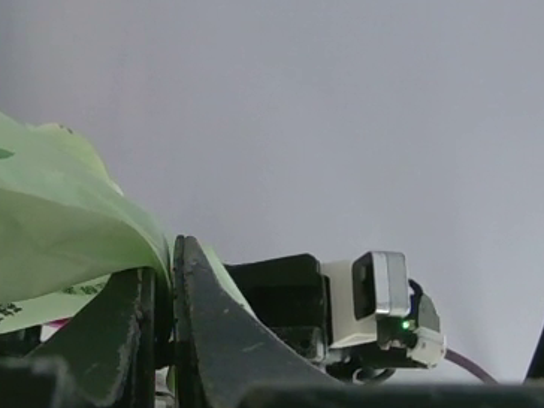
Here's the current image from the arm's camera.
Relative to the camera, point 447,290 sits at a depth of 110.5 cm.
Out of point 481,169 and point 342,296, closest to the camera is point 342,296.
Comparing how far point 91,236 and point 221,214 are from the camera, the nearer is point 91,236.
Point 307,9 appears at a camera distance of 92.5 cm.
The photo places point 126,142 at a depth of 95.7 cm.
